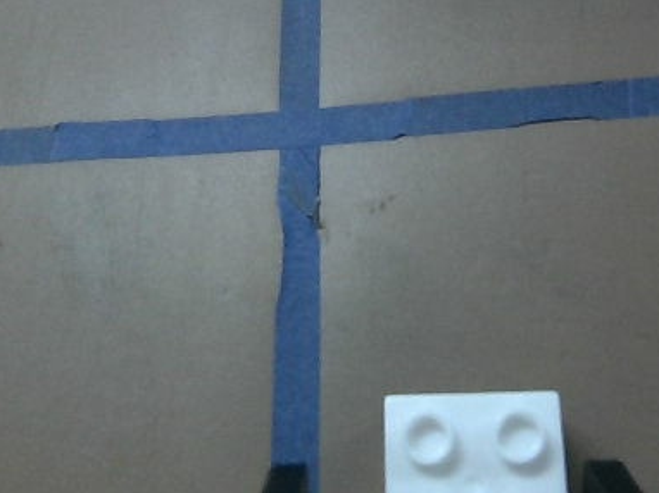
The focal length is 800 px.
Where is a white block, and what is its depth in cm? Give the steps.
Pixel: (475, 461)
Edges: (387, 489), (565, 486)
Span in pixels = √((565 - 387)² + (489 - 486)²) = 178 px
Real span ≈ 3.1 cm
Depth = focal length · real span / span in pixels = 800 · 3.1 / 178 = 13.9 cm
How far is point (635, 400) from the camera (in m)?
0.16
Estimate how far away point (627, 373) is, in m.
0.16
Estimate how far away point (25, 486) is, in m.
0.17
